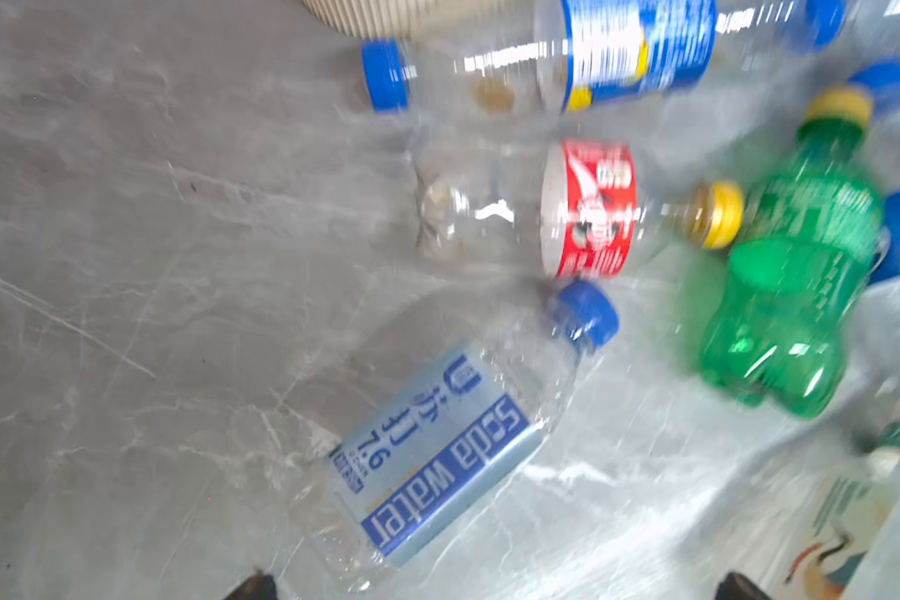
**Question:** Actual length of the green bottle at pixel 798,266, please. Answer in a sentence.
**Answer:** It measures roughly 16.0cm.

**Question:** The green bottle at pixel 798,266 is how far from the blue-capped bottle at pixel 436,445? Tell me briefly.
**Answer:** ~18.2cm

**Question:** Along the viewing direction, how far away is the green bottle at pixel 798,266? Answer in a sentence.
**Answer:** It's roughly 21.7cm from the lens.

